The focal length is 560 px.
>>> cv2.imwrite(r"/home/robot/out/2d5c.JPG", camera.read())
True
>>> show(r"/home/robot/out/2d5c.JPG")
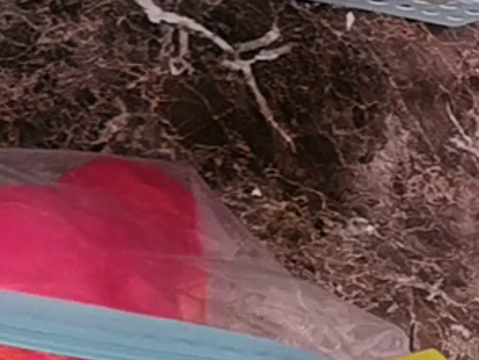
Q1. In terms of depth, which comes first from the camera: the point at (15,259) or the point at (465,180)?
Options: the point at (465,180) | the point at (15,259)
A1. the point at (15,259)

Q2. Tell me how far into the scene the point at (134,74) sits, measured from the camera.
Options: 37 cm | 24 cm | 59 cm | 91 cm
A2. 24 cm

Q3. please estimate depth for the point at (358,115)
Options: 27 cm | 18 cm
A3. 27 cm

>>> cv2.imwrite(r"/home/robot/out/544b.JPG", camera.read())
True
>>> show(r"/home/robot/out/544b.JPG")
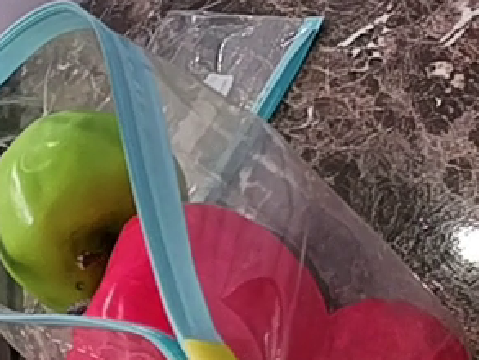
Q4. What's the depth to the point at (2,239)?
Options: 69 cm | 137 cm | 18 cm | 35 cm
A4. 18 cm

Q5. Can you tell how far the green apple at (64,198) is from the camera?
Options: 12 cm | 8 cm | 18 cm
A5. 18 cm

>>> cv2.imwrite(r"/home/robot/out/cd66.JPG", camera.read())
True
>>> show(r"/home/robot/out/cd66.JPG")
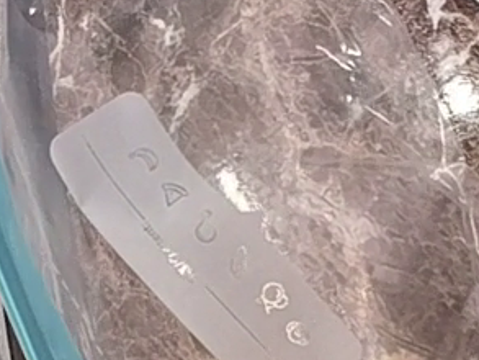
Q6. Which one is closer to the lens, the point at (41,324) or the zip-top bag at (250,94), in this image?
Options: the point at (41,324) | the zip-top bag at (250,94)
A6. the point at (41,324)

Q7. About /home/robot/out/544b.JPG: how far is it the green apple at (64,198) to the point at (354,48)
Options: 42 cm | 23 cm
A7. 23 cm

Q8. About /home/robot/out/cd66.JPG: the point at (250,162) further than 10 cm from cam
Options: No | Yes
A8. Yes

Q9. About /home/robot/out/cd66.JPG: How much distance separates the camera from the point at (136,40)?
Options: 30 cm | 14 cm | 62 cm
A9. 30 cm

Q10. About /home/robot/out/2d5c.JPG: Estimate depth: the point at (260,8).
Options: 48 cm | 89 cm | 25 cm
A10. 25 cm

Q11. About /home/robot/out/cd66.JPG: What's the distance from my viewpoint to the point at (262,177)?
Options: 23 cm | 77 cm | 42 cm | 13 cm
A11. 23 cm

